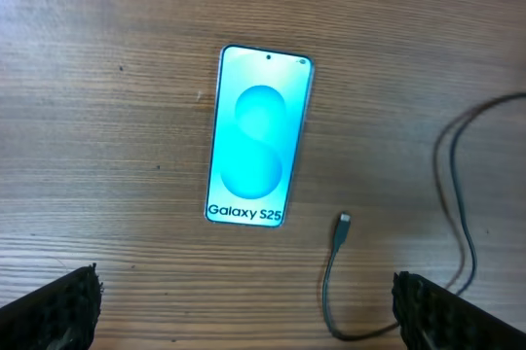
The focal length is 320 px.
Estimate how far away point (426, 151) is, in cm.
28.3
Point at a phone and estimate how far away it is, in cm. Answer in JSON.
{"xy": [265, 76], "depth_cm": 23.8}
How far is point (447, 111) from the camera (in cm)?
27.2
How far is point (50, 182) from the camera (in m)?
0.258
